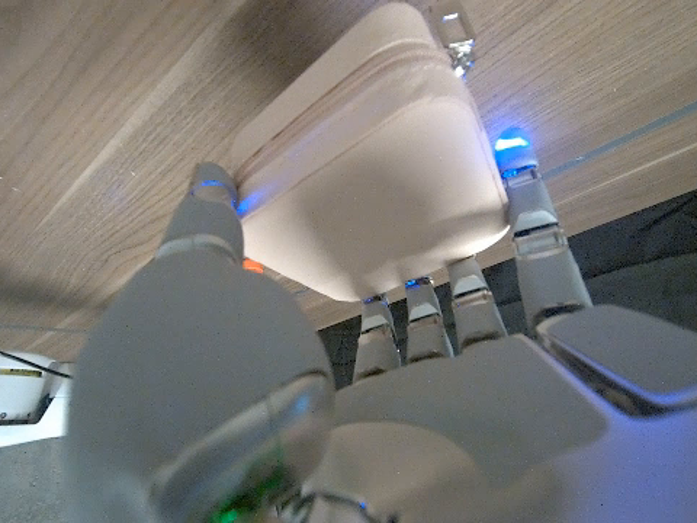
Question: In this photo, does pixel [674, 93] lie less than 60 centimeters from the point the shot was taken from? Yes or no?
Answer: yes

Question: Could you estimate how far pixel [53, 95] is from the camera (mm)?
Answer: 212 millimeters

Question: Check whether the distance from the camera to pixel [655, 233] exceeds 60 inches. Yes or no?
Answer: no

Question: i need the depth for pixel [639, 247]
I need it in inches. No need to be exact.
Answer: 25 inches

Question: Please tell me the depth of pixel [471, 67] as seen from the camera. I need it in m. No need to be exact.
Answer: 0.27 meters

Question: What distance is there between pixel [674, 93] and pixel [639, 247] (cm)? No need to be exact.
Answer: 36 centimeters

